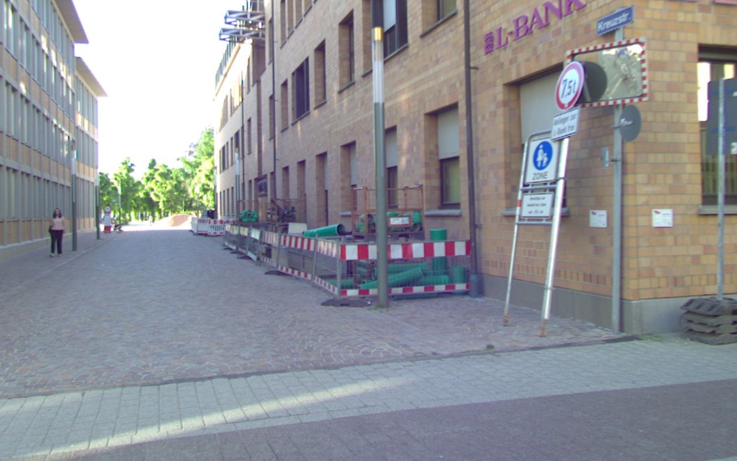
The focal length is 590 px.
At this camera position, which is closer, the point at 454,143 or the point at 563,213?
the point at 563,213

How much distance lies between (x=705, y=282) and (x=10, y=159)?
75.5ft

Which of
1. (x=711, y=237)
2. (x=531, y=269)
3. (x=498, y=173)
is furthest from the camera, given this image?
(x=498, y=173)

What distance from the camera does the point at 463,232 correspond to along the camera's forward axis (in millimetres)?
11321

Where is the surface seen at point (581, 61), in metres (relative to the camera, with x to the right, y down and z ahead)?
(2.56, -2.00, 7.40)

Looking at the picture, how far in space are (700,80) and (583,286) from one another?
9.53ft

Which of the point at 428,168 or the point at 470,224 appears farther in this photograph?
the point at 428,168

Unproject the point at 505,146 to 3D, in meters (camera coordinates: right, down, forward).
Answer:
(2.23, -1.36, 9.96)

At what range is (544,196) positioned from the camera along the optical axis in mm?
7876

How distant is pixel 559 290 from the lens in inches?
296

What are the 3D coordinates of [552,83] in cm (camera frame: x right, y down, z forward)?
(278, -219, 928)

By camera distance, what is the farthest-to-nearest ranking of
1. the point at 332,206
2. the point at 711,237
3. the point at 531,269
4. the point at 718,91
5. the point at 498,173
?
the point at 332,206
the point at 498,173
the point at 531,269
the point at 711,237
the point at 718,91

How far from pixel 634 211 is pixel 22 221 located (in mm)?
24282

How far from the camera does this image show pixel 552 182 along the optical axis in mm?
7861

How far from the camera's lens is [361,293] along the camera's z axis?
33.1 ft

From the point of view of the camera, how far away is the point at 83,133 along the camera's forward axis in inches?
1833

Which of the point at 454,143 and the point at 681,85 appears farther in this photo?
the point at 454,143

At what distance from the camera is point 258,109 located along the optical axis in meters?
33.0

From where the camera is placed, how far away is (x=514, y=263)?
32.5 feet

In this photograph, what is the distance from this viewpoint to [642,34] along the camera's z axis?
6.87 m

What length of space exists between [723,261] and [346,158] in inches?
469

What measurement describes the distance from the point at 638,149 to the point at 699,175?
3.17ft

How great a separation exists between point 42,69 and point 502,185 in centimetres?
2688
